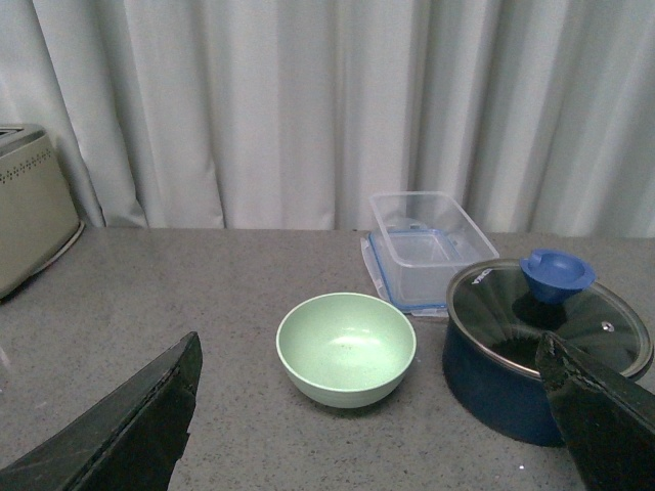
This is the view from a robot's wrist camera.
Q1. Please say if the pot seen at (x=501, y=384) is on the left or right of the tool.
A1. right

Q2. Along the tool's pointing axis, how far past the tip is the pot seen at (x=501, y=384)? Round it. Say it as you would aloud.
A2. sixteen centimetres

